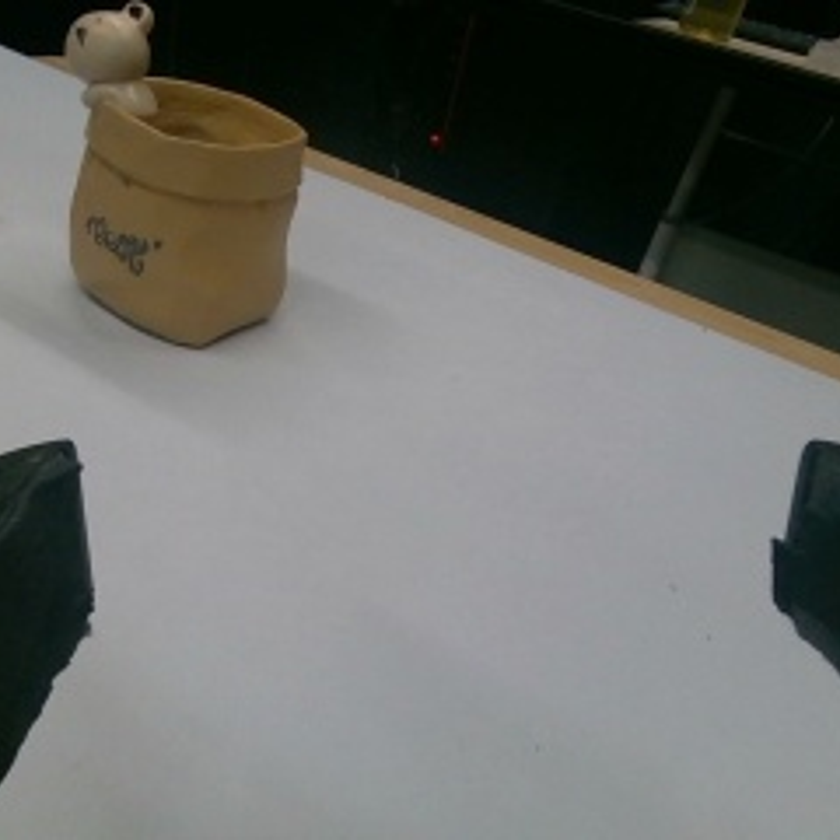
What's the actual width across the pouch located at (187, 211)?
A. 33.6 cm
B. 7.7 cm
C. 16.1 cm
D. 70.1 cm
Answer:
B
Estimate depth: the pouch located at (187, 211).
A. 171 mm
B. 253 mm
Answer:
B
